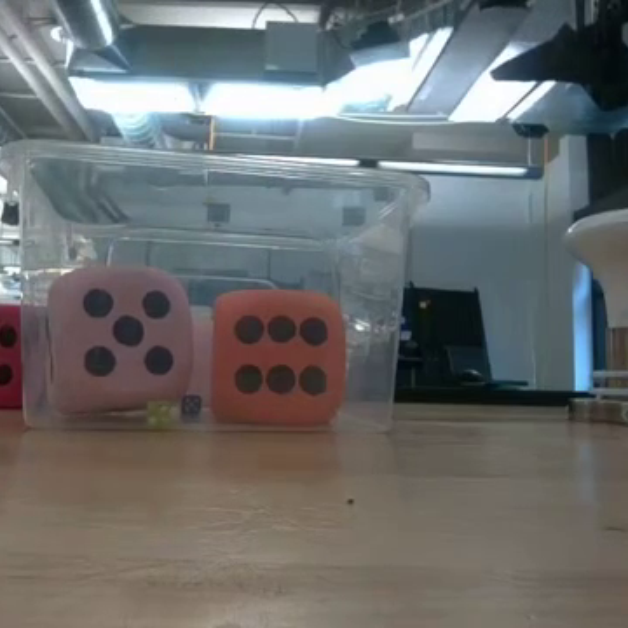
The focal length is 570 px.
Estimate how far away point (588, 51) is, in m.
0.43
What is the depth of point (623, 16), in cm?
41.1
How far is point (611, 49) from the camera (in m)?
0.44
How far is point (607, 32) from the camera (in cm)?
42.6
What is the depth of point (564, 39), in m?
0.44
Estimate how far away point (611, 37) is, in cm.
43.0
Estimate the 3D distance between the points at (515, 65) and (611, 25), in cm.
6.8
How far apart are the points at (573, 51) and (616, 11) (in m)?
0.04
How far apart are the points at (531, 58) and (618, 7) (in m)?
0.06
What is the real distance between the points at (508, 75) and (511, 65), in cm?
1.0
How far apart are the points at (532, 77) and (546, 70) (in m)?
0.01
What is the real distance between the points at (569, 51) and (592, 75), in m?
0.03
